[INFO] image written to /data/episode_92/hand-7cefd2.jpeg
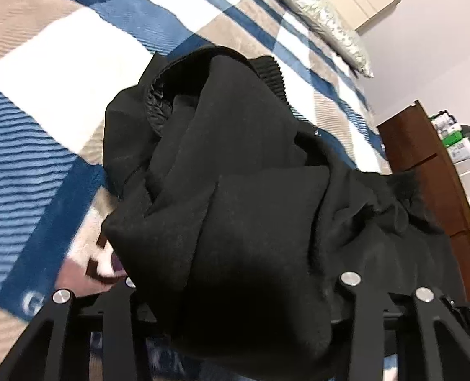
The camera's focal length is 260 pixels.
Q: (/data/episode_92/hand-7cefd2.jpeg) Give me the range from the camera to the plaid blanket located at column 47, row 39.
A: The plaid blanket located at column 47, row 39 lies at roughly 17.8 cm from the camera.
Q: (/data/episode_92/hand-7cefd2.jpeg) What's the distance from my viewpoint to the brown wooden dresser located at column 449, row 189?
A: Measured from the camera, the brown wooden dresser located at column 449, row 189 is 77.0 cm away.
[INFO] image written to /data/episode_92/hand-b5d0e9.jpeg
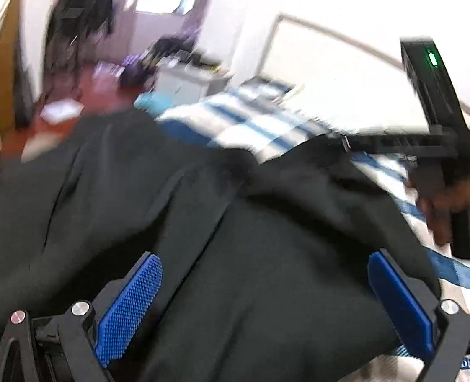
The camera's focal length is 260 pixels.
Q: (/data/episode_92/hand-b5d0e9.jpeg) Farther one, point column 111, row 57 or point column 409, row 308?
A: Ranking point column 111, row 57 and point column 409, row 308 by depth, the farther comes out as point column 111, row 57.
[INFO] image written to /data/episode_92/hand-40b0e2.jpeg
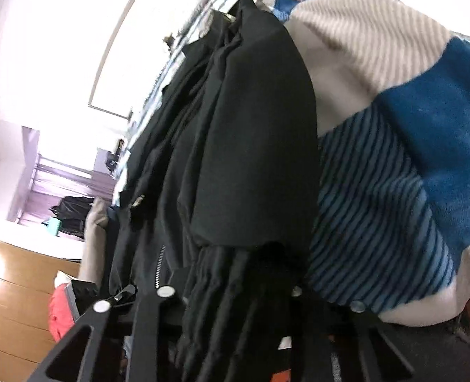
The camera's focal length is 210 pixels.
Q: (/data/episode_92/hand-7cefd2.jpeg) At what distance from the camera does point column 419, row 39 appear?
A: Looking through the camera, point column 419, row 39 is about 123.3 cm away.
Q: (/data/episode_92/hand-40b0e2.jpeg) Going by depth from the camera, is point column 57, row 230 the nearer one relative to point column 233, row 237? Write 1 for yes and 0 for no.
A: 0
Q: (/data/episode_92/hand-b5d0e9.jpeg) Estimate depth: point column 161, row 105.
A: The distance from the camera to point column 161, row 105 is 151.1 cm.
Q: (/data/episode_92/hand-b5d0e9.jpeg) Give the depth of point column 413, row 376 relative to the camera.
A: From the lens, point column 413, row 376 is about 23.7 cm away.
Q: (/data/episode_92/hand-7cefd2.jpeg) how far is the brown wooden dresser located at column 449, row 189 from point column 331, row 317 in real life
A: distance from point column 331, row 317 to the brown wooden dresser located at column 449, row 189 is roughly 108.8 cm
